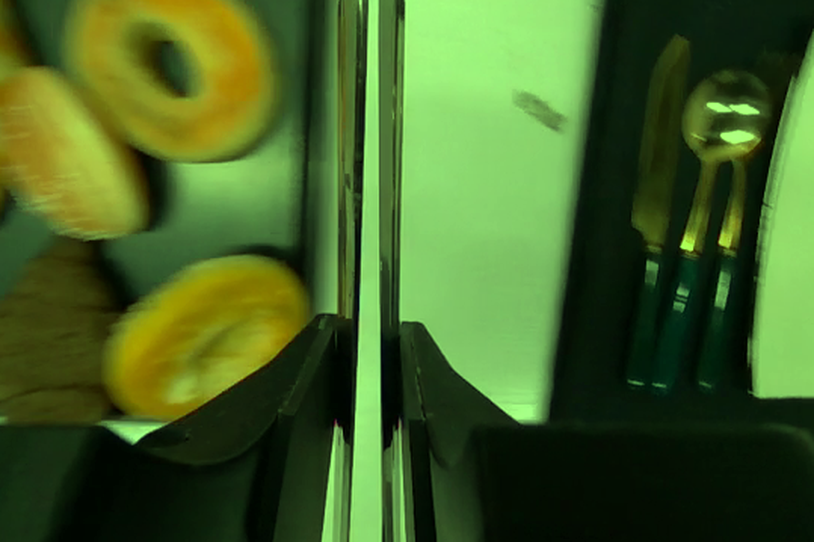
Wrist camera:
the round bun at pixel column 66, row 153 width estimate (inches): 1.9
